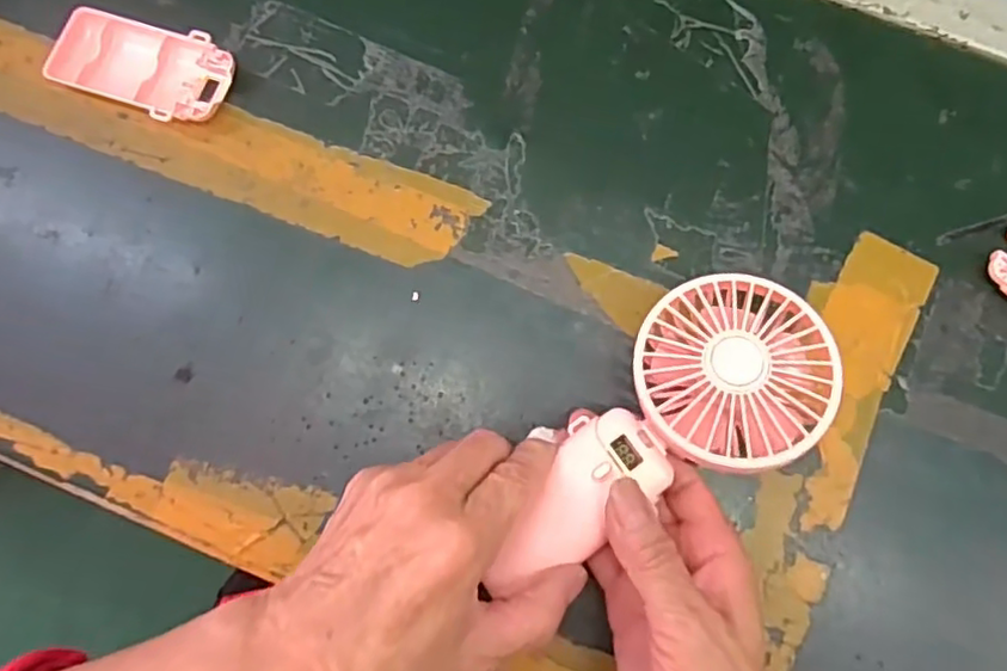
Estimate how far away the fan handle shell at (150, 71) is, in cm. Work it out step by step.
Edges: (59, 32), (228, 94)
Actual size ≈ 9.7 cm
Size in pixels = sqrt((228 - 59)^2 + (94 - 32)^2) = 180 px
Focal length ≈ 720 px
Distance from the camera = focal length * actual size / size in pixels = 720 * 9.7 / 180 = 38.8 cm
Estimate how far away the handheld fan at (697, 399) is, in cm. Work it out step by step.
Edges: (487, 573), (840, 404)
Actual size ≈ 17.1 cm
Size in pixels = sqrt((840 - 487)^2 + (573 - 404)^2) = 391 px
Distance from the camera = focal length * actual size / size in pixels = 720 * 17.1 / 391 = 31.5 cm
